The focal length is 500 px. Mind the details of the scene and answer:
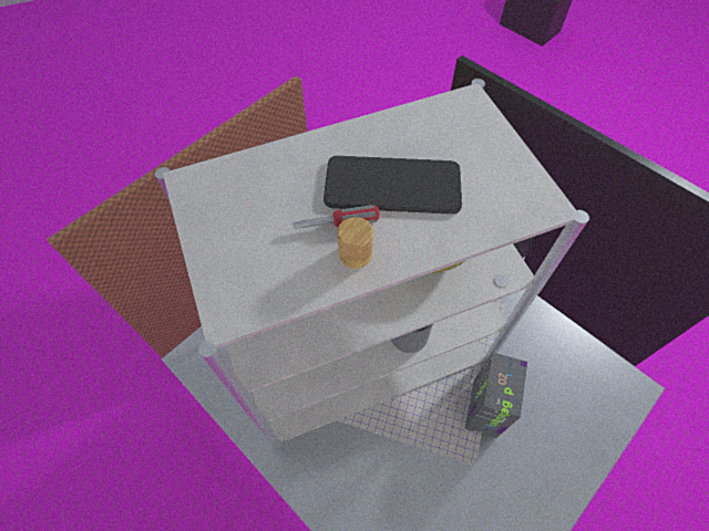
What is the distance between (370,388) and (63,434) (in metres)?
1.238

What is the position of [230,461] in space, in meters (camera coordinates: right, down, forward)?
(-0.394, 0.627, 1.588)

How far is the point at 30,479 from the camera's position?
1566mm

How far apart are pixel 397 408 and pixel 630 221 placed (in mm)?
669

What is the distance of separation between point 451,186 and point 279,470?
605 millimetres

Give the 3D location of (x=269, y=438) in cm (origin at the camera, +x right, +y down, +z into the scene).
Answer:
(-14.1, 28.8, 82.8)

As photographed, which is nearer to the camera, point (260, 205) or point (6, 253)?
point (260, 205)

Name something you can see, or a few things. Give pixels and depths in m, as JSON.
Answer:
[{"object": "phone", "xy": [393, 184], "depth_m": 0.589}, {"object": "box", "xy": [496, 395], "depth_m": 0.794}, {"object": "cylinder", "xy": [355, 242], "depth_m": 0.503}, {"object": "screwdriver", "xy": [341, 215], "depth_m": 0.553}]

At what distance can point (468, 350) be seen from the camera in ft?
3.261

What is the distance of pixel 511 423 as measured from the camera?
2.668ft

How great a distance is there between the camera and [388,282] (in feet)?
1.744

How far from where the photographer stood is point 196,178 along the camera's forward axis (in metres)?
0.606

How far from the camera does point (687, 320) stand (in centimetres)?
117.3

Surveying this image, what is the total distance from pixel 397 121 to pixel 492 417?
49.9cm

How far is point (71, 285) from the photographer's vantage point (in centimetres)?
191.5

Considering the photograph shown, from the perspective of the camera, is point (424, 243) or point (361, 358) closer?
point (424, 243)

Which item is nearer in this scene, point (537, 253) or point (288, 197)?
point (288, 197)

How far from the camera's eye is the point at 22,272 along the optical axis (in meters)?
1.947
